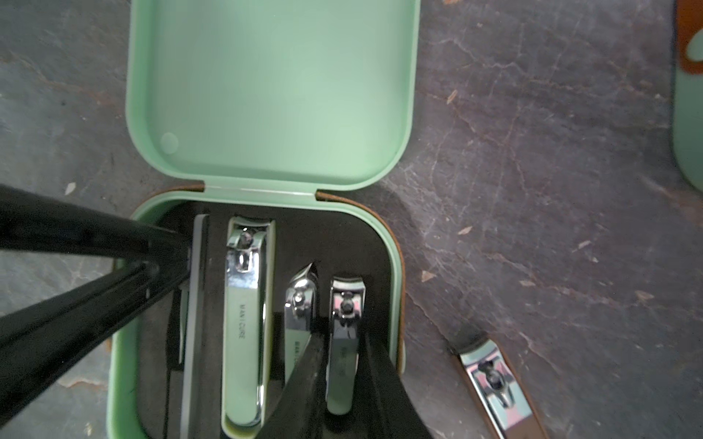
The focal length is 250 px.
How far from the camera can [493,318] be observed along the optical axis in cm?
10.7

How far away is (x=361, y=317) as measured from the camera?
97 millimetres

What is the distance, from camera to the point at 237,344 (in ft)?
0.334

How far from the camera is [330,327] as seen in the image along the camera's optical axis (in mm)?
98

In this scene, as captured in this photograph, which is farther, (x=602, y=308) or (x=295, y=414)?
(x=602, y=308)

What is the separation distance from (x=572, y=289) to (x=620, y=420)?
0.055 meters

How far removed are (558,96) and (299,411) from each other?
0.480 feet

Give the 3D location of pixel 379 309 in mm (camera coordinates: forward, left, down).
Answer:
(106, -14, 39)

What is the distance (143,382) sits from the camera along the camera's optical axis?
111 millimetres

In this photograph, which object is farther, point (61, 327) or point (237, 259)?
point (237, 259)

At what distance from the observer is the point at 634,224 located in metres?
0.104

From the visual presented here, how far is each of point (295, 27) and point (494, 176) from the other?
0.106 meters

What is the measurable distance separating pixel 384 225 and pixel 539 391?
0.095m

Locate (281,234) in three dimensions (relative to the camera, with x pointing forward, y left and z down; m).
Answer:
(0.107, 0.028, 0.008)

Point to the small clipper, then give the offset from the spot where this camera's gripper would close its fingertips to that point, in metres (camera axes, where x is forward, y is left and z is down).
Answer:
(344, 304), offset (0.001, 0.001, -0.018)

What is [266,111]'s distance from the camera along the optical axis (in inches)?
4.24

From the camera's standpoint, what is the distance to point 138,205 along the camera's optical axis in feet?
0.371

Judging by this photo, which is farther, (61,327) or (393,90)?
(393,90)

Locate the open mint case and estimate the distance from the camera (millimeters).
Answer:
(266, 94), 108 millimeters
